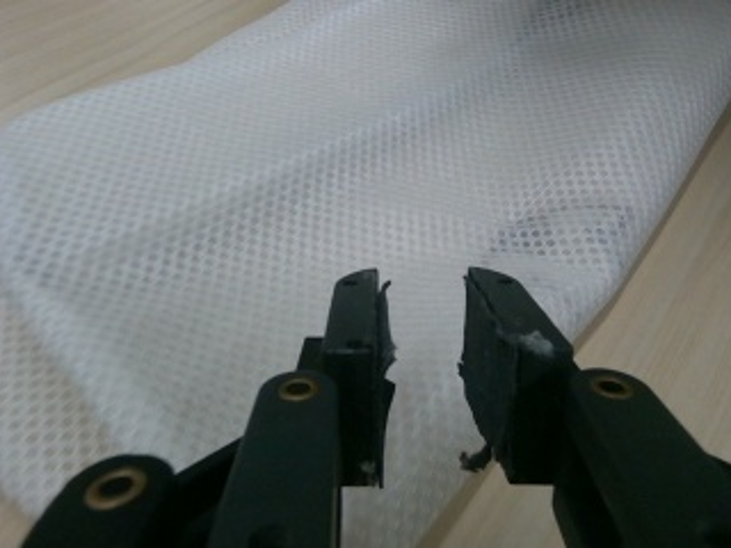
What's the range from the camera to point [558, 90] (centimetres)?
22.1 centimetres.
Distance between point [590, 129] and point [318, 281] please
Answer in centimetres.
13.0 centimetres.
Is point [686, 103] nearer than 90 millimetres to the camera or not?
No.
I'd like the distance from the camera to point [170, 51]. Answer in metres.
0.242 metres.
